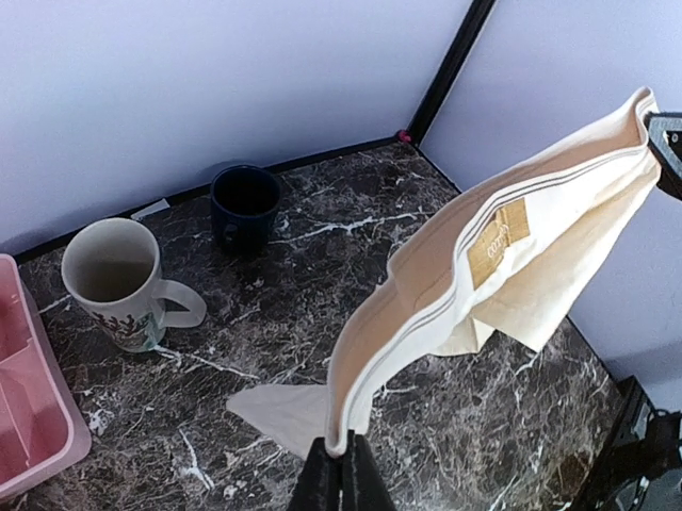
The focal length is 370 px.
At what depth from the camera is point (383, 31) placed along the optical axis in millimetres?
516

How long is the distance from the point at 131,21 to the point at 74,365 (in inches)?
15.05

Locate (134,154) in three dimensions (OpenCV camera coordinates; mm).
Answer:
(-263, -136, 427)

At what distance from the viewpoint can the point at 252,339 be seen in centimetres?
41.8

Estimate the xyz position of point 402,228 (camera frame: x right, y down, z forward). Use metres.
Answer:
(0.116, -0.047, 0.593)

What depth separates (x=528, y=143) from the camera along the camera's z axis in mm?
618

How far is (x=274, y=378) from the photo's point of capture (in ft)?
1.306

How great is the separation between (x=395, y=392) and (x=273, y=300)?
19.1 centimetres

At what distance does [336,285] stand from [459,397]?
22.7 centimetres

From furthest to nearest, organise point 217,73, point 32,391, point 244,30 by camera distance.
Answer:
point 217,73 > point 244,30 > point 32,391

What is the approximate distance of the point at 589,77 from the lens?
0.468 metres

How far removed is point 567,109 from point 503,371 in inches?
18.47

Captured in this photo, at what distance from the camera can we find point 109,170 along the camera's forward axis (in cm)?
41.7

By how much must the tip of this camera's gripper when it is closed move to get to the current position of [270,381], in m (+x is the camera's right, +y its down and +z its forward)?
(-0.072, 0.087, 0.302)

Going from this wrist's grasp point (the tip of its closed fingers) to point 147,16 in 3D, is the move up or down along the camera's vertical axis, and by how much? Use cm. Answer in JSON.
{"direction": "up", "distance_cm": 30.9}

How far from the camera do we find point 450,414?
1.389 ft

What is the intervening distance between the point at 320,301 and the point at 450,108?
21.22 inches

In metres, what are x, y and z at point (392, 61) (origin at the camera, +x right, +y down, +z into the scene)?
(0.109, -0.352, 0.587)

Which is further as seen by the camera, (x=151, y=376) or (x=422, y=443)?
(x=422, y=443)

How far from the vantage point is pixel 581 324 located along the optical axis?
0.628m

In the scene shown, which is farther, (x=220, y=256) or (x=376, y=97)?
(x=376, y=97)

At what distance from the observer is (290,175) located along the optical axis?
23.49 inches

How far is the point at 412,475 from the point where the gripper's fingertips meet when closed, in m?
0.352

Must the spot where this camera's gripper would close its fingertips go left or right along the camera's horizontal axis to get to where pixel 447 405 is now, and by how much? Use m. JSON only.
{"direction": "right", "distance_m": 0.146}

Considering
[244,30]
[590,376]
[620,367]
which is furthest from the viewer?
[620,367]

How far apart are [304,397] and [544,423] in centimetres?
36.4

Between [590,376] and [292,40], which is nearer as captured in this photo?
[292,40]
